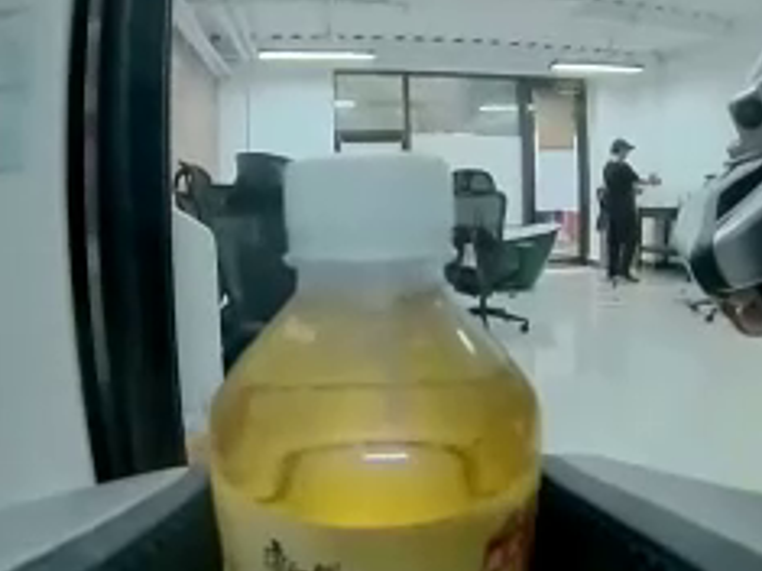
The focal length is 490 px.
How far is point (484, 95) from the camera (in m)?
4.950
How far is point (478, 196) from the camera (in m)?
3.636
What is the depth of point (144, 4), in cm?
22.7
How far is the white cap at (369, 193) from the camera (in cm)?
8.5
